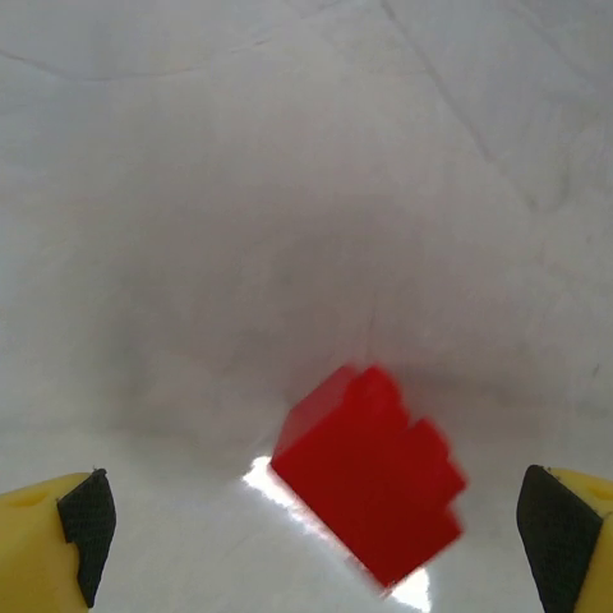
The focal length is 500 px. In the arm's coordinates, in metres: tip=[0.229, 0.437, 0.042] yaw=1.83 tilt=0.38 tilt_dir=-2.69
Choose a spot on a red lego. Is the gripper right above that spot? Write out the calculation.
Red lego: at (377, 475)
Spot straight below the gripper: (315, 497)
Error right in the image ≈ 0.012 m
Error up in the image ≈ 0.006 m
Image right, in the arm's axes = (cos(yaw), sin(yaw)) = (cos(1.83), sin(1.83)) = (-0.256, 0.967)
Image up, in the arm's axes = (-sin(yaw), cos(yaw)) = (-0.967, -0.256)
Move = error right * image right + error up * image up = 0.012 * (-0.256, 0.967) + 0.006 * (-0.967, -0.256) = (-0.009, 0.010) m
Goal = tip + move = (0.229, 0.437) + (-0.009, 0.010) = (0.220, 0.447) m
Distance to move = sqrt((-0.009)^2 + 0.010^2) = 0.013 m
Lined up (within 0.02 m)? 0.013 < 0.02, so yes
